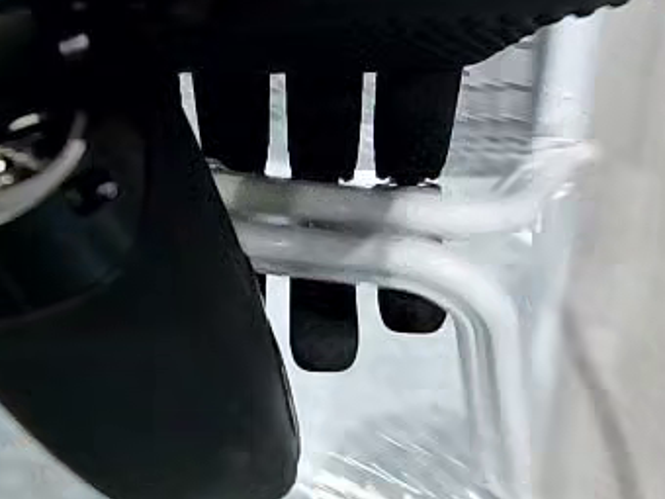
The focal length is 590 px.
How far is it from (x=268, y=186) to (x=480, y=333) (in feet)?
0.21

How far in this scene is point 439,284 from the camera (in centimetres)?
11.3

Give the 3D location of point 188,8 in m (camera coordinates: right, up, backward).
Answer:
(-0.013, 0.022, -0.054)

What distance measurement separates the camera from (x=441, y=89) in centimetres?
10.1

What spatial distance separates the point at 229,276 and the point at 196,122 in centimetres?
4.6

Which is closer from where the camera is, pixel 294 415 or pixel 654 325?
pixel 294 415

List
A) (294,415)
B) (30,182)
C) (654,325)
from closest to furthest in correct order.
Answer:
(30,182)
(294,415)
(654,325)

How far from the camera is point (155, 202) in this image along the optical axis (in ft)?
0.19

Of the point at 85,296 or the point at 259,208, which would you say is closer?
the point at 85,296

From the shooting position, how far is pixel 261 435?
79 millimetres

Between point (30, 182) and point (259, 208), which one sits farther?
point (259, 208)

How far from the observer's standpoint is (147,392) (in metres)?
0.07

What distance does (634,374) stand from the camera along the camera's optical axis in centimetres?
63.7

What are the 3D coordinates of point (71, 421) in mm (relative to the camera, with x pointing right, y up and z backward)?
(-30, -20, -65)

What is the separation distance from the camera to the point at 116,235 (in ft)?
0.18

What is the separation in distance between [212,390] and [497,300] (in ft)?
0.26

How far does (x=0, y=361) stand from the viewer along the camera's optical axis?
0.06m

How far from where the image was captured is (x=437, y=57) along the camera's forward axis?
0.08 m

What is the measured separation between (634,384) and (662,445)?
0.198 ft

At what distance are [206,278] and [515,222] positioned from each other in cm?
7.2

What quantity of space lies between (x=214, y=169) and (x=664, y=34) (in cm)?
90.5

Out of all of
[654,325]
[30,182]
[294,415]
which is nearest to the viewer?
[30,182]

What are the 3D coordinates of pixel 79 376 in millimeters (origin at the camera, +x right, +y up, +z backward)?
(-27, -14, -61)
